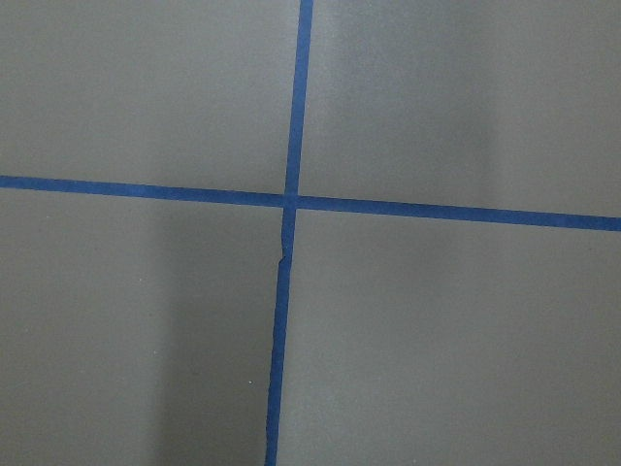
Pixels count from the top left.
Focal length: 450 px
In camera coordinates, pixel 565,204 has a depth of 0.33 m.
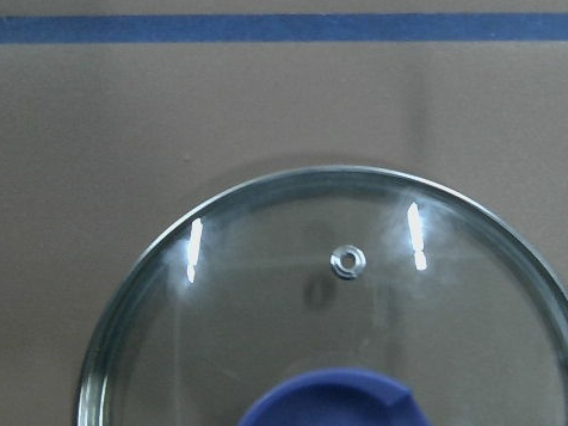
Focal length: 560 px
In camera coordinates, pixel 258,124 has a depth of 0.19 m.
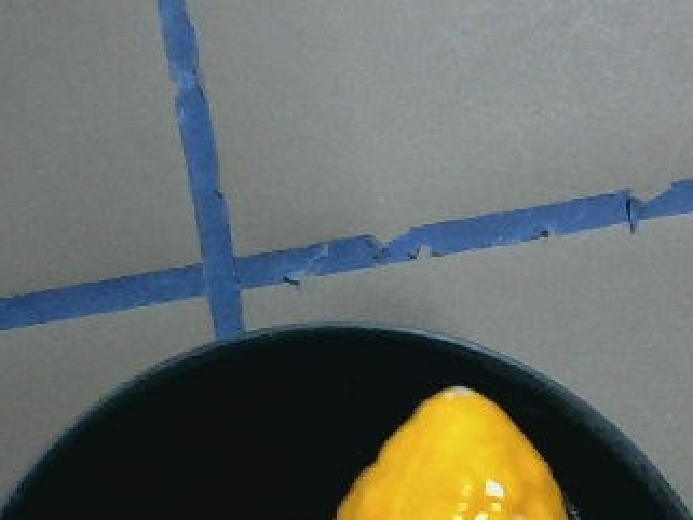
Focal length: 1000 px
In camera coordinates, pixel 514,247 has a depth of 0.31 m.
